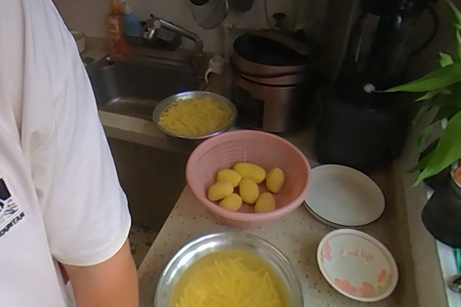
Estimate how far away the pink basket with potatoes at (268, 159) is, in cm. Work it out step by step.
Edges: (185, 179), (310, 179)
Real span ~ 31.0 cm
Span in pixels = 310 - 185 = 125 px
Focal length ~ 310 px
Distance from the camera = focal length * real span / span in pixels = 310 * 31.0 / 125 = 76.9 cm
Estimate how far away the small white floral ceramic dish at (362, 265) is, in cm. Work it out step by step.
Edges: (317, 264), (396, 264)
Real span ~ 16.3 cm
Span in pixels = 396 - 317 = 79 px
Distance from the camera = focal length * real span / span in pixels = 310 * 16.3 / 79 = 64.0 cm
